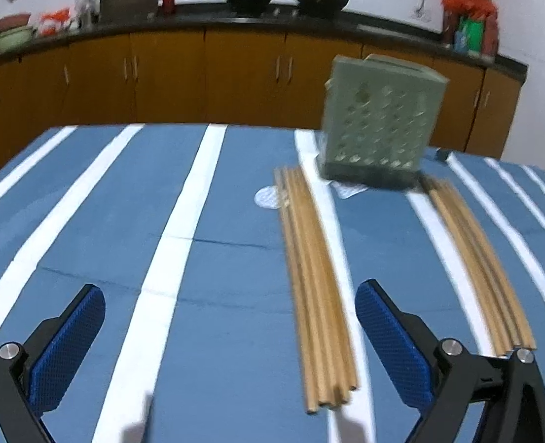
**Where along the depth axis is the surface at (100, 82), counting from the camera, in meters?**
1.274 meters.

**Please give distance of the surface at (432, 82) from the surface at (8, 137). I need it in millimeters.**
Best guess: 1895 millimeters.

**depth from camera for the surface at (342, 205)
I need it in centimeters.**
The depth is 31.7 centimeters.

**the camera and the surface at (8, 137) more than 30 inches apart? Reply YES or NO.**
YES.

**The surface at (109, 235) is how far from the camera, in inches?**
The camera is 9.7 inches from the surface at (109, 235).

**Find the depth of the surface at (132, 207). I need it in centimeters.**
27.8 centimeters, roughly.

